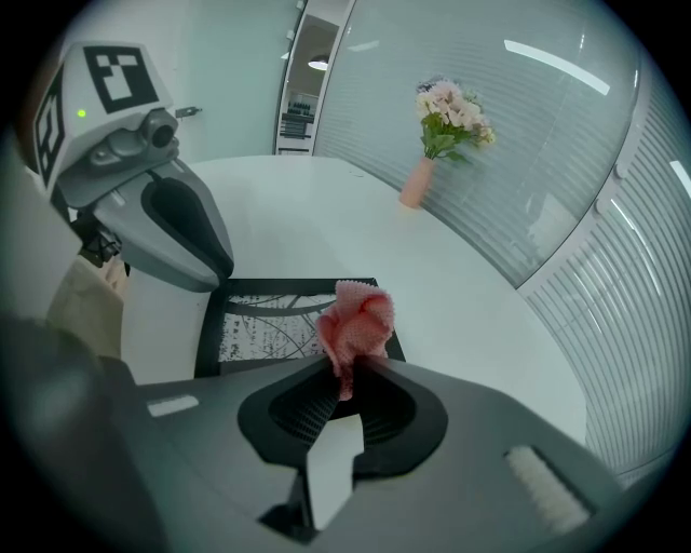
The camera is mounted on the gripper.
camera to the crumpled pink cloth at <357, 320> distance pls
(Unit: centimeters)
Approx. 10.6 cm
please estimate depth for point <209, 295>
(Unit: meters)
Approx. 0.122 m
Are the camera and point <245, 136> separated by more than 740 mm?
Yes
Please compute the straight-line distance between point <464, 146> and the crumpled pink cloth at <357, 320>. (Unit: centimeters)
Approx. 47.5 cm
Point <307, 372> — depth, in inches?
Approx. 3.0 in
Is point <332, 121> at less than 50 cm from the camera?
No
